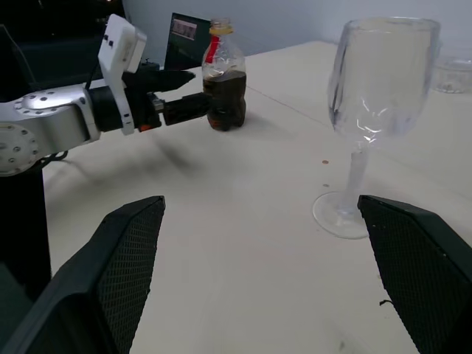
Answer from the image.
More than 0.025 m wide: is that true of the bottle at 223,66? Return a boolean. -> true
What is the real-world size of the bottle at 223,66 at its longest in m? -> 0.147 m
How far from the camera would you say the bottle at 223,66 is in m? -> 0.380 m
